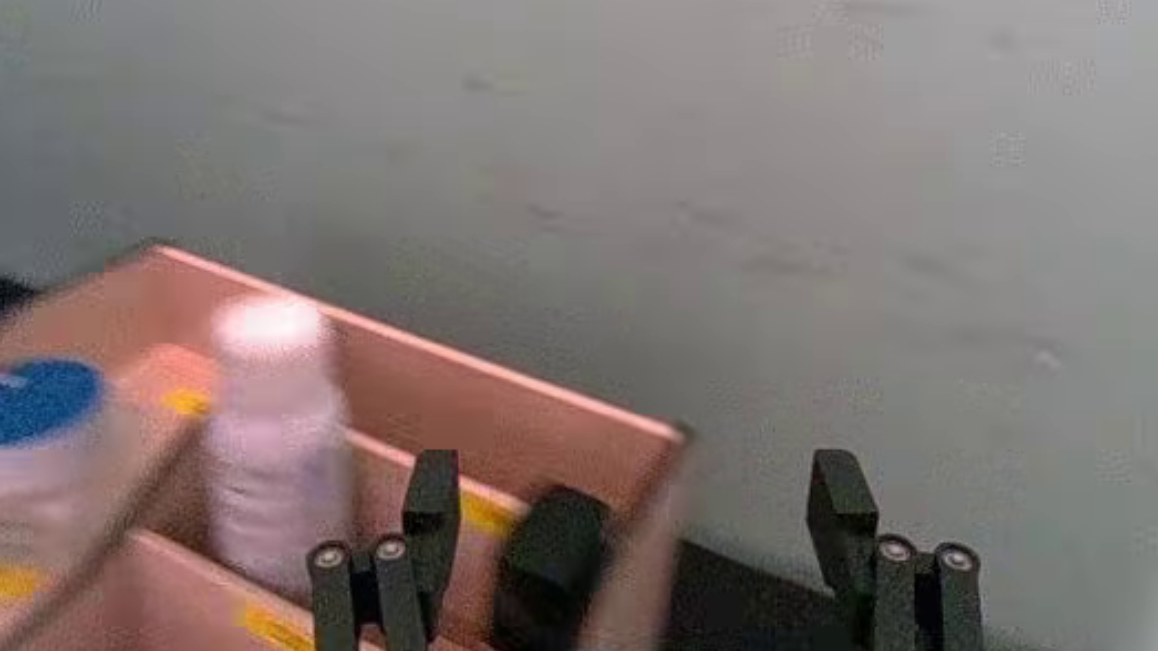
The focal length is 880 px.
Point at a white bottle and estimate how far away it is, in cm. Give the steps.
Location: (277, 450)
Edges: (206, 451), (345, 445)
Size in the image = sqrt((345 - 206)^2 + (451 - 445)^2) = 139 px
Physical size: about 4.4 cm
Distance from the camera = focal length * physical size / size in the image = 880 * 4.4 / 139 = 27.9 cm
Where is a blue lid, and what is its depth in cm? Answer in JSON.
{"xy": [27, 401], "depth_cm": 30.6}
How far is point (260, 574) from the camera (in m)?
0.296
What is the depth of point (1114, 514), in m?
0.384
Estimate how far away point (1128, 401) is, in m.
0.364
